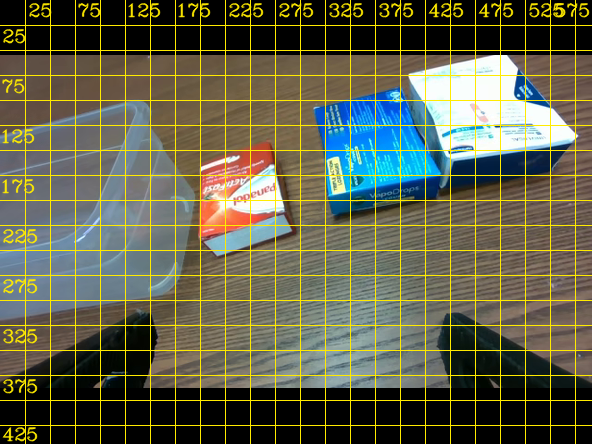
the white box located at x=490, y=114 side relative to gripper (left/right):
right
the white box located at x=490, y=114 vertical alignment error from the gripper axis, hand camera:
51 millimetres up
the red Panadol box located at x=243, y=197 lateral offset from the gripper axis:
41 millimetres left
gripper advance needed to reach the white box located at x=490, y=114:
156 millimetres
